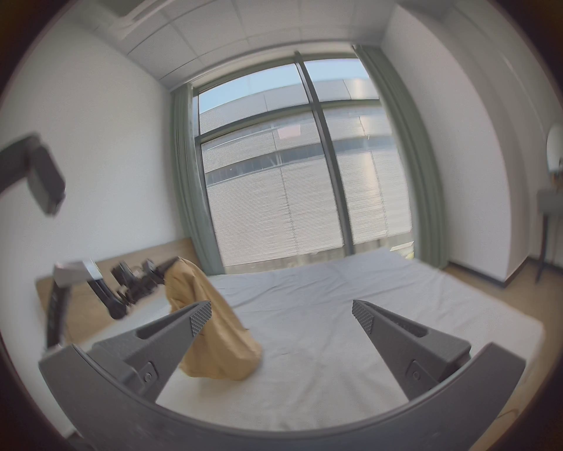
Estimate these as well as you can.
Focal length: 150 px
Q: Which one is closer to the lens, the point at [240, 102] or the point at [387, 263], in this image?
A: The closer one is the point at [387, 263].
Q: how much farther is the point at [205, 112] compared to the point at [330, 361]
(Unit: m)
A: Estimated 1.3 m.
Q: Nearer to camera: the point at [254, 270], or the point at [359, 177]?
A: It's the point at [359, 177].
